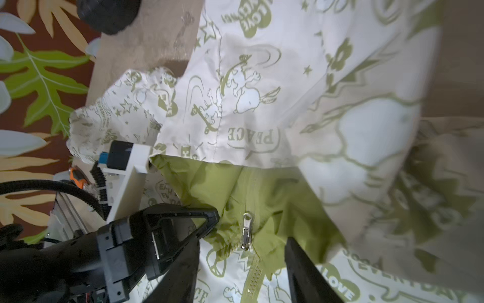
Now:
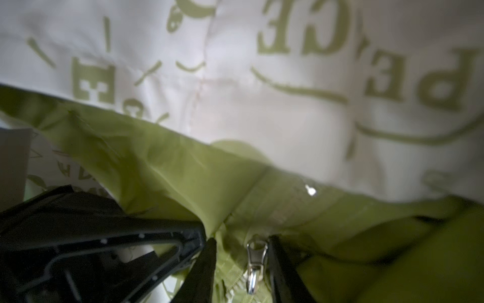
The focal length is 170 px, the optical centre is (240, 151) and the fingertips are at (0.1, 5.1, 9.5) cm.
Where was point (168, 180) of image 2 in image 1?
[200, 189]
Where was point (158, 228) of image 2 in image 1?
[196, 210]
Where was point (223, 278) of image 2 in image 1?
[231, 242]
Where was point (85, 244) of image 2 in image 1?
[169, 214]
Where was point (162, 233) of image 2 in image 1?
[198, 213]
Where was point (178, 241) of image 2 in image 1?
[205, 217]
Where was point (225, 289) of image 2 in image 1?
[230, 247]
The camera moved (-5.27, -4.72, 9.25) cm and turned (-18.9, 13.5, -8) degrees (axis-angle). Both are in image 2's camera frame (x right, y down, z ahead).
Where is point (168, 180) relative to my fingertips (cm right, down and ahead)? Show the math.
Match in image 1: (200, 189)
Lens distortion: small
Without the rotation = (200, 189) rotated by (18.9, -13.5, 8) degrees = (154, 124)
Parallax in y = 124 - 180 = -56 px
Pixels from centre = 124 - 151 = -27 px
Depth = (focal length * move down - pixels from centre * move ahead) / parallax = (170 * (-4.72) - (-27) * 9.25) / (-56) = (-802.4 - (-249.75)) / (-56) = -552.65 / (-56) = 9.9 cm
Right of the camera = (x - centre x) * depth / focal length = (168 - 240) * 9.9 / 170 = -4.2 cm
Down from the camera = (y - centre y) * depth / focal length = (180 - 151) * 9.9 / 170 = 1.7 cm
Offset = (right, down, depth) - fingertips = (-4.2, 1.7, 9.9) - (0.1, 5.1, 9.5) = (-4.3, -3.4, 0.4) cm
Between the fingers? no
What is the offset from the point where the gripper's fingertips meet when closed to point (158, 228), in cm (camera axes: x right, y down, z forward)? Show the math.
Match in image 1: (196, 210)
Lens distortion: small
Without the rotation = (196, 210) rotated by (18.9, -13.5, 8) degrees = (149, 145)
Parallax in y = 145 - 228 = -83 px
Pixels from centre = 145 - 151 = -6 px
Depth = (focal length * move down - pixels from centre * move ahead) / parallax = (170 * (-4.72) - (-6) * 9.25) / (-83) = (-802.4 - (-55.5)) / (-83) = -746.9 / (-83) = 9.0 cm
Right of the camera ≈ -4.4 cm
Down from the camera ≈ 3.8 cm
Offset = (right, down, depth) - fingertips = (-4.4, 3.8, 9.0) - (0.1, 5.1, 9.5) = (-4.5, -1.3, -0.5) cm
Between the fingers? maybe
